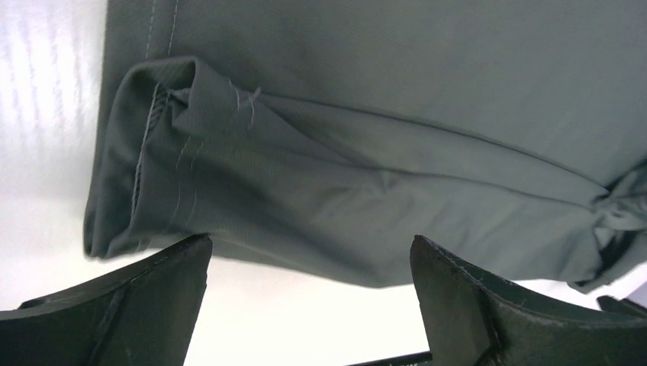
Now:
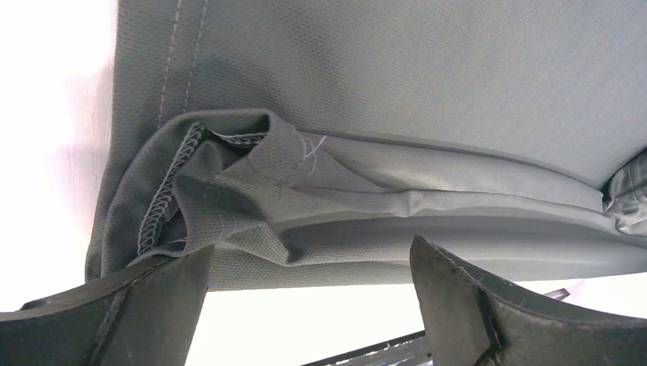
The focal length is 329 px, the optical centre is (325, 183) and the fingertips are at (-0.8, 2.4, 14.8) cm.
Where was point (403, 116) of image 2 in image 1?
[374, 89]
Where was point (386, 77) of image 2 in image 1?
[356, 51]
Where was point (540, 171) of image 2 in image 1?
[530, 160]
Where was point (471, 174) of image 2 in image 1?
[451, 153]
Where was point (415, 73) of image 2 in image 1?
[384, 49]
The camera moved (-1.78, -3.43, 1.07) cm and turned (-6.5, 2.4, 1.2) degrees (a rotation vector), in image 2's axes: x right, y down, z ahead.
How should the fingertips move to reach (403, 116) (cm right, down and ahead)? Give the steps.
Same point in image 1: (374, 89)
Lens distortion: small
Without the rotation = (374, 89) rotated by (6.5, -2.4, -1.2) degrees = (359, 47)
Parallax in y = 47 - 116 = -69 px
Pixels from centre = 47 - 183 = -136 px
Depth = (focal length * move down - pixels from centre * move ahead) / parallax = (329 * (-3.43) - (-136) * 1.07) / (-69) = (-1128.47 - (-145.52)) / (-69) = -982.95 / (-69) = 14.2 cm
Right of the camera = (x - centre x) * depth / focal length = (403 - 325) * 14.2 / 329 = 3.4 cm
Down from the camera = (y - centre y) * depth / focal length = (116 - 183) * 14.2 / 329 = -2.9 cm
From the fingertips = (right, down, depth) - fingertips = (3.4, -2.9, 14.2) - (-0.8, 2.4, 14.8) = (4.2, -5.3, -0.6) cm
Between the fingers? no
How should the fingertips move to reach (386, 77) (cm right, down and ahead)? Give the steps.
Same point in image 1: (356, 51)
Lens distortion: small
Without the rotation = (356, 51) rotated by (6.5, -2.4, -1.2) degrees = (340, 5)
Parallax in y = 5 - 77 = -72 px
Pixels from centre = 5 - 183 = -178 px
Depth = (focal length * move down - pixels from centre * move ahead) / parallax = (329 * (-3.43) - (-178) * 1.07) / (-72) = (-1128.47 - (-190.46)) / (-72) = -938.01 / (-72) = 13.0 cm
Right of the camera = (x - centre x) * depth / focal length = (386 - 325) * 13.0 / 329 = 2.4 cm
Down from the camera = (y - centre y) * depth / focal length = (77 - 183) * 13.0 / 329 = -4.2 cm
From the fingertips = (right, down, depth) - fingertips = (2.4, -4.2, 13.0) - (-0.8, 2.4, 14.8) = (3.2, -6.6, -1.8) cm
Between the fingers? no
